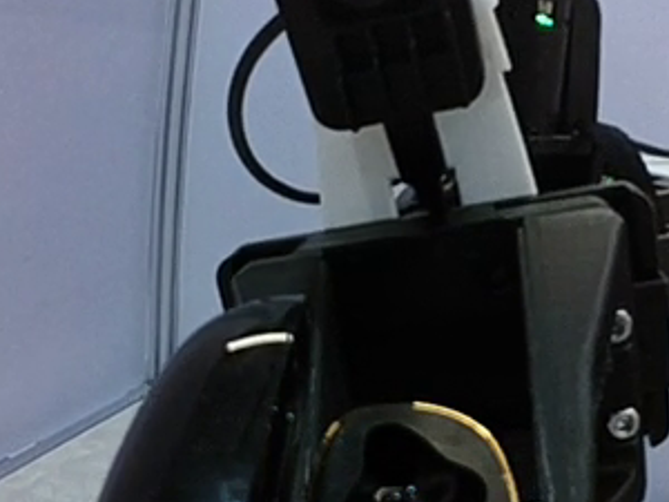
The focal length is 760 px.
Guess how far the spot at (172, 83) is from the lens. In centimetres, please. approx. 96.7 cm
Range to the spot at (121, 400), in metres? approx. 0.970 m
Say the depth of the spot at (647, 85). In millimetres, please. approx. 756 mm
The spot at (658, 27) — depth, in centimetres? approx. 73.8 cm
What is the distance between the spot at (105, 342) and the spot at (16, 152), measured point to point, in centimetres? approx. 29.7 cm
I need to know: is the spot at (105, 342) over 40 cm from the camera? yes
